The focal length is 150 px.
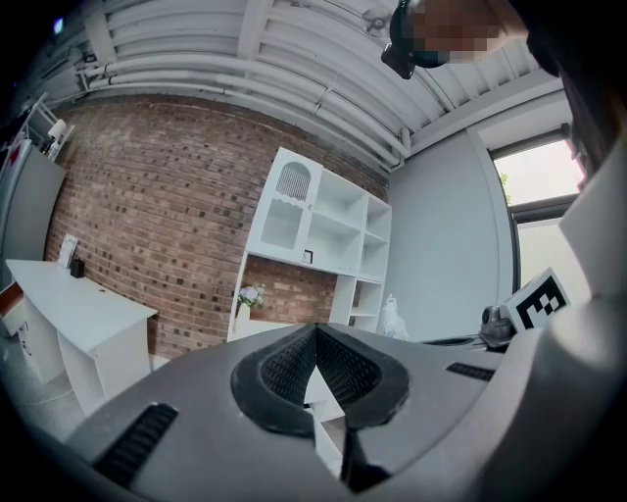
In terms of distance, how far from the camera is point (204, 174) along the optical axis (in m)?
0.840

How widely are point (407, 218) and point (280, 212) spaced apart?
1.234 metres

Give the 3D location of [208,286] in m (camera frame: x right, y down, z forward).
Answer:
(-0.688, 0.241, 0.825)

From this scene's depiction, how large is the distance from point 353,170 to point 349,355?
1642mm

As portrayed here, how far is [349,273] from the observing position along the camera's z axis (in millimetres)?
931

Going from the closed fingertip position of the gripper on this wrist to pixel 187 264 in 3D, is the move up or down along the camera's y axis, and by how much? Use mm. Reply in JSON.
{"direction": "down", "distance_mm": 41}

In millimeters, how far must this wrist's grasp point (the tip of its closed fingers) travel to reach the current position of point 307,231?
704

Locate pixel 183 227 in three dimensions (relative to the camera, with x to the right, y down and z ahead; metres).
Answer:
(-0.853, -0.142, 0.778)

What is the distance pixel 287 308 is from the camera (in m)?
1.030

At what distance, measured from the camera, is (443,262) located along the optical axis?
3.026ft

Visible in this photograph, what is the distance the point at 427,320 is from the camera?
908 millimetres

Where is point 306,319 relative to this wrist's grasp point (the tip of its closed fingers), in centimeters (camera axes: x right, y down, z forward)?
(-7.1, 48.6, 97.2)

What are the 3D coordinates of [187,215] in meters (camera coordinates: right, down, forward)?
(-0.838, -0.228, 0.790)

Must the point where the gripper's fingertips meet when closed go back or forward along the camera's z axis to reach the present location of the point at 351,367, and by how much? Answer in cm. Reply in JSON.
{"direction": "back", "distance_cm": 4.5}

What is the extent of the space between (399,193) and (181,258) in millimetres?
2031

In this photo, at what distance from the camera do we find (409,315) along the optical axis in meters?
1.050

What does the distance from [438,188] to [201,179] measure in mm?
1917

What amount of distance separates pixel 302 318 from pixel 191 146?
1.577 meters

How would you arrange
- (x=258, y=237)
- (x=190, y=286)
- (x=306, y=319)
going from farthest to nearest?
(x=306, y=319)
(x=190, y=286)
(x=258, y=237)

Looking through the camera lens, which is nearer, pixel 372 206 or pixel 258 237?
pixel 258 237

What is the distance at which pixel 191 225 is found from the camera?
801 millimetres

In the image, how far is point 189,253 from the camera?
0.788 meters

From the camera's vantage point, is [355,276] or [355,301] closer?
[355,276]

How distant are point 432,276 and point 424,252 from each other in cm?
22.0

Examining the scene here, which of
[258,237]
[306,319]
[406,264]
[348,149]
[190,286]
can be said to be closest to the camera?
[258,237]

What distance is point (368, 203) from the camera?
1.137 m

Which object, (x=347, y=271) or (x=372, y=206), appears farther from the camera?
(x=372, y=206)
